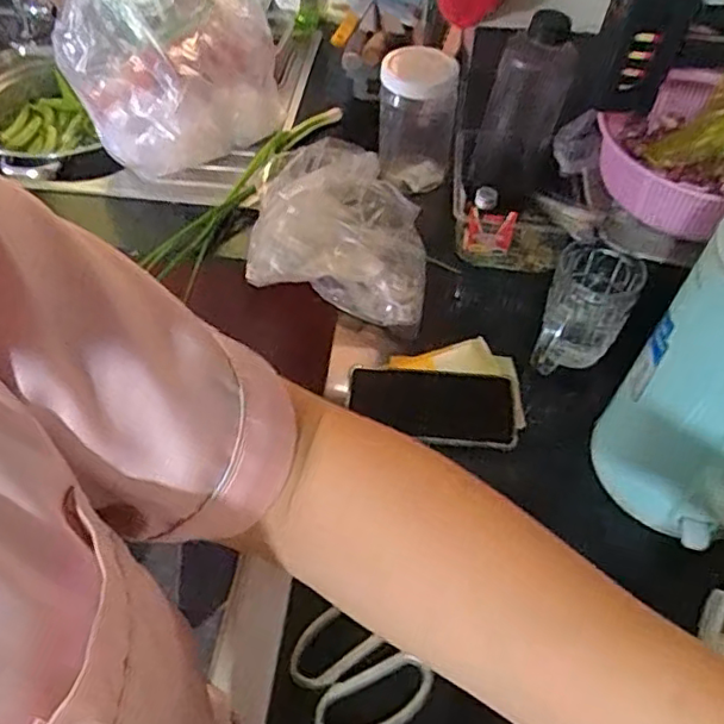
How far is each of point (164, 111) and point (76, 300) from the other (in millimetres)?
675

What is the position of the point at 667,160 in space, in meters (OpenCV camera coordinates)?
(0.319, -0.211, 0.710)

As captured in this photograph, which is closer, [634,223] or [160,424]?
[160,424]

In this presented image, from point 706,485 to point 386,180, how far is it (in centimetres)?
53.3

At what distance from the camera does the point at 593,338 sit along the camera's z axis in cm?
66.5

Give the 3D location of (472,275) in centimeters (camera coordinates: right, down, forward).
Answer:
(13.2, -10.3, 81.4)

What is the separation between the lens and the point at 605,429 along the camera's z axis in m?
0.60

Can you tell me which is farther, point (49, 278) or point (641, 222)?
point (641, 222)

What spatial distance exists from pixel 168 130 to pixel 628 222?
0.54 meters

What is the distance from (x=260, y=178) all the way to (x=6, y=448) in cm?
70.8

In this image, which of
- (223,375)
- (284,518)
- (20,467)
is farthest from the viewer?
(284,518)

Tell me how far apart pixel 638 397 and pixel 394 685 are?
29.1 cm

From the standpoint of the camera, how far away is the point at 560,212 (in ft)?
2.42

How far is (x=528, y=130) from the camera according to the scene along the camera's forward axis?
2.658 ft

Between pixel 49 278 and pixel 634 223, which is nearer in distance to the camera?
pixel 49 278

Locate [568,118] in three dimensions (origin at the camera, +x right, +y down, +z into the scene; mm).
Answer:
(227, -267, 746)

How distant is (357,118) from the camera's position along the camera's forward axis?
1081 millimetres

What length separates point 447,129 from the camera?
86.8 cm

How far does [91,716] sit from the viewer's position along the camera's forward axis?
185 millimetres

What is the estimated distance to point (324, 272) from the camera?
727 millimetres

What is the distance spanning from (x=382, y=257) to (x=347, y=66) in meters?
0.39

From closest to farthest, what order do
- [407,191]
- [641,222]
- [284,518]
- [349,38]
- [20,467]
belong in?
[20,467] < [284,518] < [641,222] < [407,191] < [349,38]

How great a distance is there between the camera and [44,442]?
21.1 cm
